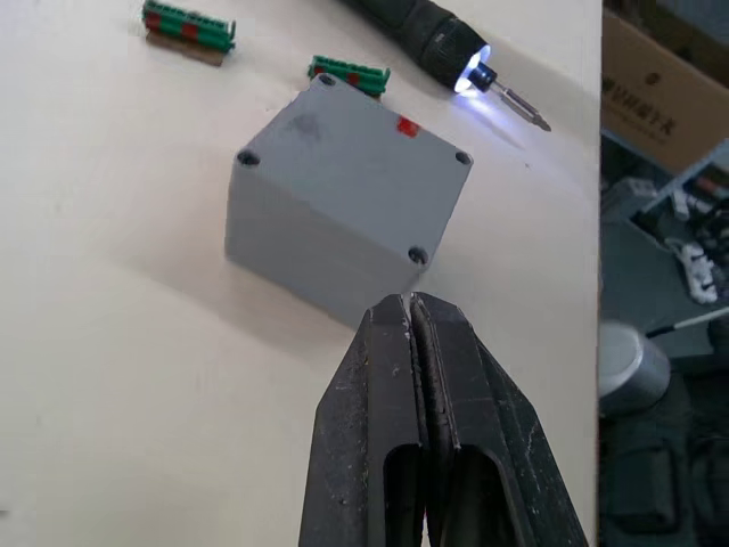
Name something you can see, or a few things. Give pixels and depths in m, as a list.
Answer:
- lid (353,131): 0.178 m

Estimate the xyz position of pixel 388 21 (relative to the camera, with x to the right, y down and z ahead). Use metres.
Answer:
(0.015, -0.177, 0.315)

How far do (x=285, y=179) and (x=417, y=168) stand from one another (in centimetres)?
5.6

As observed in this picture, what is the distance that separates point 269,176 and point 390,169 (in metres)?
0.048

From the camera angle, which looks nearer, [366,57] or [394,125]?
[394,125]

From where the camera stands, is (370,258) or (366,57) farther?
(366,57)

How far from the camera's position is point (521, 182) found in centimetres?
29.4

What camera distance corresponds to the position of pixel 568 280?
0.260m

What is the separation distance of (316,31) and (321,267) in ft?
0.688

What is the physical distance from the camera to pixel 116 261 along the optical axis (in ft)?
0.572

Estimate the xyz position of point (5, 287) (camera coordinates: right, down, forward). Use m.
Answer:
(-0.128, 0.006, 0.156)

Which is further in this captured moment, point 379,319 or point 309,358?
point 309,358

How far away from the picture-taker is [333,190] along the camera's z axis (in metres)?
0.157

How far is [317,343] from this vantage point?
0.186m

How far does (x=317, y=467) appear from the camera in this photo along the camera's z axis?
0.057 m

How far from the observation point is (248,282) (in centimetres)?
19.0

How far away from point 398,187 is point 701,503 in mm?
285

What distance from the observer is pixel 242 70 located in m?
0.259
